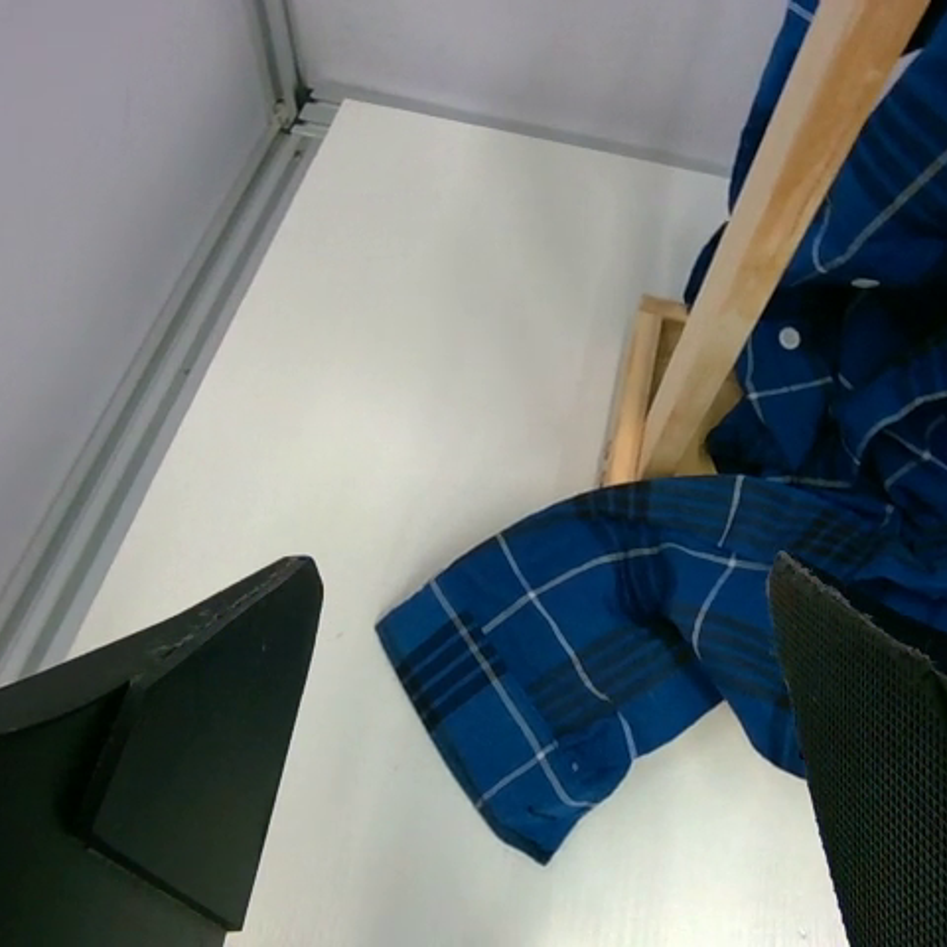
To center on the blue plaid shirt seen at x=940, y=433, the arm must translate right.
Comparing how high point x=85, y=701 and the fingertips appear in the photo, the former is lower.
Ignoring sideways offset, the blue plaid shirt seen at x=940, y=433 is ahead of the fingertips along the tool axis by 20.9 centimeters.
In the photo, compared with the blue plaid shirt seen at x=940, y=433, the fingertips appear lower.
